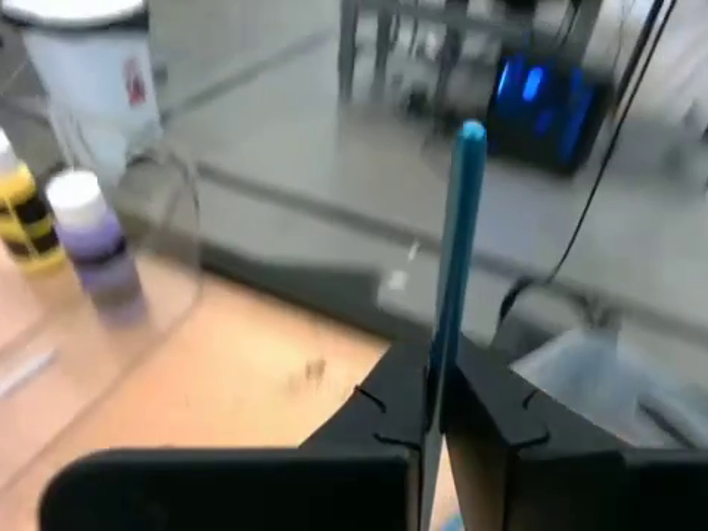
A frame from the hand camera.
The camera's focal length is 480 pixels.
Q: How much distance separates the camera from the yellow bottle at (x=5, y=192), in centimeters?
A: Roughly 32.7 centimeters.
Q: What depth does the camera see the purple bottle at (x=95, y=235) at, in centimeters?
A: The camera is 29.3 centimeters from the purple bottle at (x=95, y=235).
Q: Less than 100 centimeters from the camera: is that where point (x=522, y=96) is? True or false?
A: False
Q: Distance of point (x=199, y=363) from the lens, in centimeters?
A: 32.1 centimeters from the camera.
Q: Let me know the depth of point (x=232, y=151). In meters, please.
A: 2.155 meters, roughly.
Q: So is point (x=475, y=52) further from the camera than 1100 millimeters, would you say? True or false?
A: True
